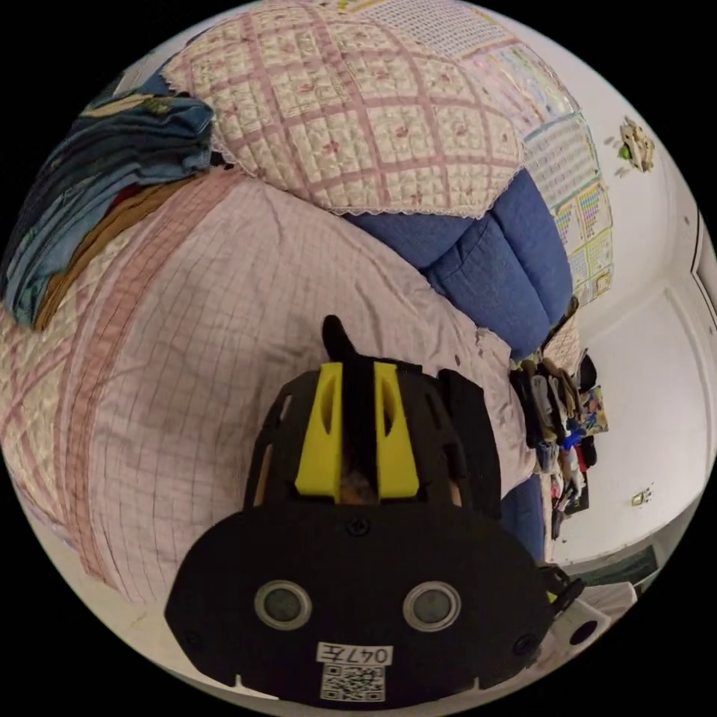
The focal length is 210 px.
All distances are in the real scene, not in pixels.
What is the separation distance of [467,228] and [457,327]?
1.470 ft

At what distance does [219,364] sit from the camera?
260mm

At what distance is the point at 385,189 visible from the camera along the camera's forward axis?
0.507m

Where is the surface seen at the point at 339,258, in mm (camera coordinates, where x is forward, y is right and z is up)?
(530, -64, 295)

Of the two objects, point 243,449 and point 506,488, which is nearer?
point 243,449

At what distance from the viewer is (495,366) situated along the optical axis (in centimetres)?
109.2

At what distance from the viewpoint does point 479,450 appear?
0.571 meters

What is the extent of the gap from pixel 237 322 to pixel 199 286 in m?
0.097

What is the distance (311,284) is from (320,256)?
10.9 centimetres

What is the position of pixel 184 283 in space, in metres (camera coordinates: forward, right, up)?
(0.255, -0.294, 0.137)

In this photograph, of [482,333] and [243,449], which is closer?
[243,449]

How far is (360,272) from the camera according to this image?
1.844ft

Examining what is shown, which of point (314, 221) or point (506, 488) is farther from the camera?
point (506, 488)

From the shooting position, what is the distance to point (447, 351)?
729 mm

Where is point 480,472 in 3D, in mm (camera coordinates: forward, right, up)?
(532, 358, -320)

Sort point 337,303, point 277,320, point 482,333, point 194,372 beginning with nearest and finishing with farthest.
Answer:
1. point 194,372
2. point 277,320
3. point 337,303
4. point 482,333

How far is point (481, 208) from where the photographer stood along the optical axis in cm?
61.0

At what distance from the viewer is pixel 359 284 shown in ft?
1.775

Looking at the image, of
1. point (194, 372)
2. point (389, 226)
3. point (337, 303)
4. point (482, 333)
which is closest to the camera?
point (194, 372)

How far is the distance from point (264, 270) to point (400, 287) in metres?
0.459

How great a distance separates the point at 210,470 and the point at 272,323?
0.249 m

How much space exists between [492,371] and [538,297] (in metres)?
0.664

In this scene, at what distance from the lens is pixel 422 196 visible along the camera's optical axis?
53.5 centimetres
